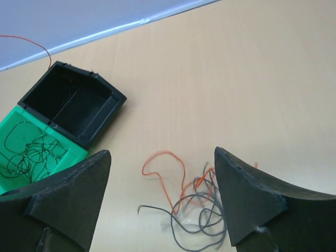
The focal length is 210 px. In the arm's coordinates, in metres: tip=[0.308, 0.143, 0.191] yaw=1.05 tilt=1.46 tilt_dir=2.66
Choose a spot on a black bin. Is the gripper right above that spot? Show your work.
Black bin: at (73, 105)
Going straight down, the gripper lands at: (206, 204)
Offset right in the picture ≈ -0.274 m
Offset up in the picture ≈ 0.232 m
Picture right, in the arm's axes = (cos(yaw), sin(yaw)) = (cos(1.05), sin(1.05)) = (0.498, 0.867)
Picture up, in the arm's axes = (-sin(yaw), cos(yaw)) = (-0.867, 0.498)
Move = offset right × picture right + offset up × picture up = -0.274 × (0.498, 0.867) + 0.232 × (-0.867, 0.498) = (-0.338, -0.122) m
Target = tip + move = (0.308, 0.143) + (-0.338, -0.122) = (-0.030, 0.021) m
Length of the move = √((-0.338)² + (-0.122)²) = 0.359 m
Lined up (within 0.02 m)? 0.359 ≥ 0.02, so no
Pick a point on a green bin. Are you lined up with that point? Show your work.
Green bin: at (32, 152)
Going straight down, the gripper lands at: (206, 204)
Offset right in the picture ≈ -0.344 m
Offset up in the picture ≈ 0.125 m
Picture right, in the arm's axes = (cos(yaw), sin(yaw)) = (cos(1.05), sin(1.05)) = (0.498, 0.867)
Picture up, in the arm's axes = (-sin(yaw), cos(yaw)) = (-0.867, 0.498)
Move = offset right × picture right + offset up × picture up = -0.344 × (0.498, 0.867) + 0.125 × (-0.867, 0.498) = (-0.280, -0.236) m
Target = tip + move = (0.308, 0.143) + (-0.280, -0.236) = (0.028, -0.093) m
Length of the move = √((-0.280)² + (-0.236)²) = 0.366 m
Lined up (within 0.02 m)? 0.366 ≥ 0.02, so no
